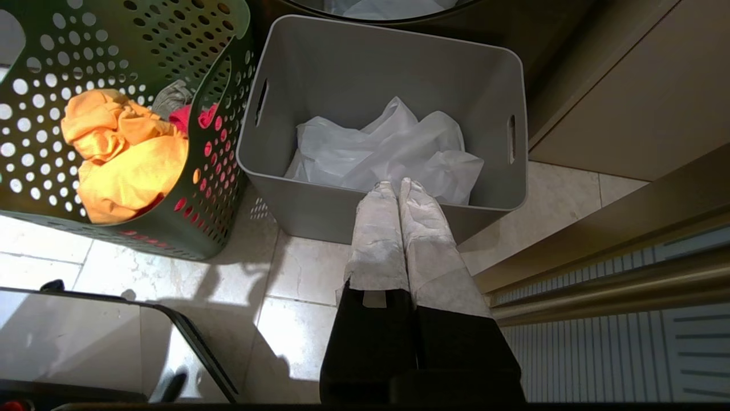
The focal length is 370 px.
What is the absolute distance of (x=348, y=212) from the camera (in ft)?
1.711

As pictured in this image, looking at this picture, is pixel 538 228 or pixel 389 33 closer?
pixel 389 33

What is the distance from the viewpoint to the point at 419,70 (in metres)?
0.587

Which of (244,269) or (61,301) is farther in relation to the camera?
(244,269)

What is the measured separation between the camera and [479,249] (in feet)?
2.438

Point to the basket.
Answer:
[243,29]

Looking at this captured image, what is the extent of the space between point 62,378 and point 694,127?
1.018 m

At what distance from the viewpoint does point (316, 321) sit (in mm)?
655

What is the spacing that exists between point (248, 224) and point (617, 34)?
0.672m

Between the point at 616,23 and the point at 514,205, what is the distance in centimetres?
30.0

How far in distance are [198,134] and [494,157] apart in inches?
16.60

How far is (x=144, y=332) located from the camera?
435 millimetres

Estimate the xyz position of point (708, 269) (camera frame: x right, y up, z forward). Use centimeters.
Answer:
(16.2, -3.0, 17.0)

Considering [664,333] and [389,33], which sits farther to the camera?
[389,33]

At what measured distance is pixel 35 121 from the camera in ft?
1.632

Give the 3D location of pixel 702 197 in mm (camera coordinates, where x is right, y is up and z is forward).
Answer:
(220, 5, 236)

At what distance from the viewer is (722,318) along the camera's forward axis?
233mm

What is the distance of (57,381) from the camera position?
0.430 meters
